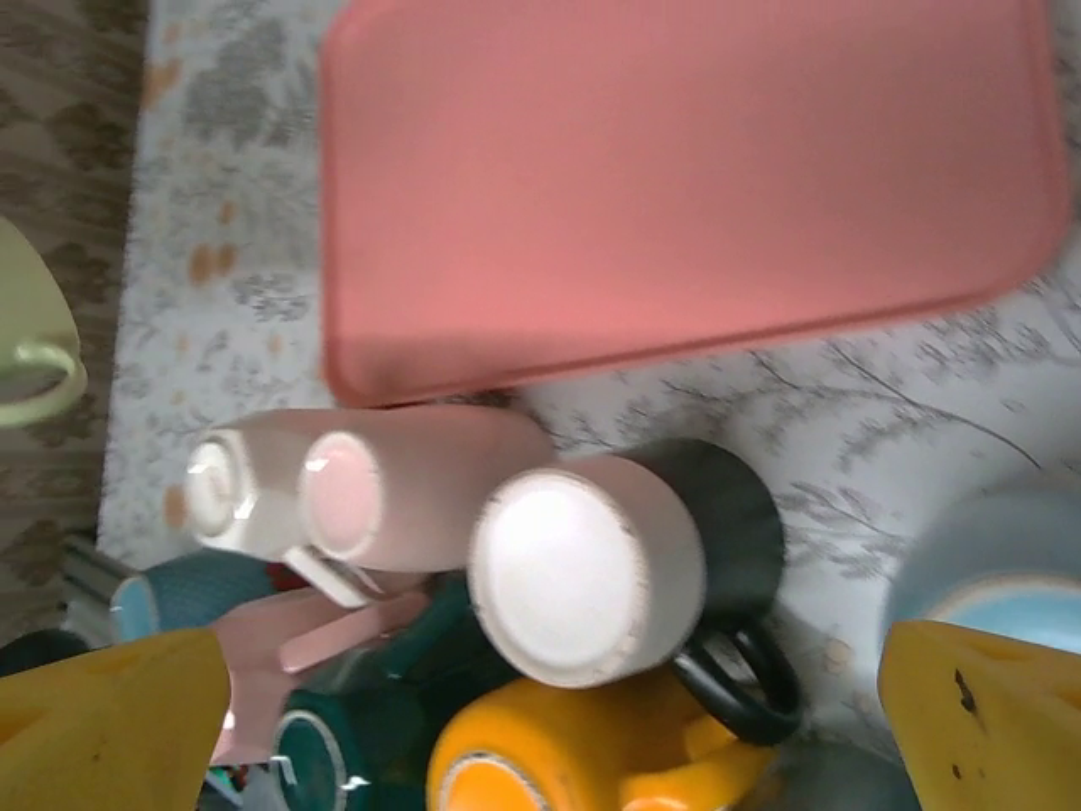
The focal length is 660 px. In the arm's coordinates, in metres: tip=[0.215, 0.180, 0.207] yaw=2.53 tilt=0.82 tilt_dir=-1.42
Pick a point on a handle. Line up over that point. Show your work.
Handle: at (755, 722)
Spot straight below the gripper: (851, 543)
Error right in the image ≈ -0.020 m
Error up in the image ≈ -0.053 m
Image right, in the arm's axes = (cos(yaw), sin(yaw)) = (cos(2.53), sin(2.53)) = (-0.819, 0.574)
Image up, in the arm's axes = (-sin(yaw), cos(yaw)) = (-0.574, -0.819)
Move = error right × image right + error up × image up = -0.020 × (-0.819, 0.574) + (-0.053) × (-0.574, -0.819) = (0.047, 0.032) m
Target = tip + move = (0.215, 0.180) + (0.047, 0.032) = (0.262, 0.212) m
Length of the move = √(0.047² + 0.032²) = 0.057 m
Lined up before the move (within 0.02 m)? 0.057 ≥ 0.02, so no
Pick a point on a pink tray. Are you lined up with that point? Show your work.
Pink tray: at (571, 185)
Spot straight below the gripper: (851, 543)
Error right in the image ≈ -0.117 m
Error up in the image ≈ 0.172 m
Image right, in the arm's axes = (cos(yaw), sin(yaw)) = (cos(2.53), sin(2.53)) = (-0.819, 0.574)
Image up, in the arm's axes = (-sin(yaw), cos(yaw)) = (-0.574, -0.819)
Move = error right × image right + error up × image up = -0.117 × (-0.819, 0.574) + 0.172 × (-0.574, -0.819) = (-0.003, -0.208) m
Target = tip + move = (0.215, 0.180) + (-0.003, -0.208) = (0.212, -0.028) m
Length of the move = √((-0.003)² + (-0.208)²) = 0.208 m
Lined up (within 0.02 m)? 0.208 ≥ 0.02, so no
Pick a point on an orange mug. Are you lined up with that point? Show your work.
Orange mug: at (632, 744)
Spot straight below the gripper: (851, 543)
Error right in the image ≈ -0.060 m
Error up in the image ≈ -0.065 m
Image right, in the arm's axes = (cos(yaw), sin(yaw)) = (cos(2.53), sin(2.53)) = (-0.819, 0.574)
Image up, in the arm's axes = (-sin(yaw), cos(yaw)) = (-0.574, -0.819)
Move = error right × image right + error up × image up = -0.060 × (-0.819, 0.574) + (-0.065) × (-0.574, -0.819) = (0.086, 0.019) m
Target = tip + move = (0.215, 0.180) + (0.086, 0.019) = (0.301, 0.199) m
Length of the move = √(0.086² + 0.019²) = 0.088 m
Lined up (within 0.02 m)? 0.088 ≥ 0.02, so no
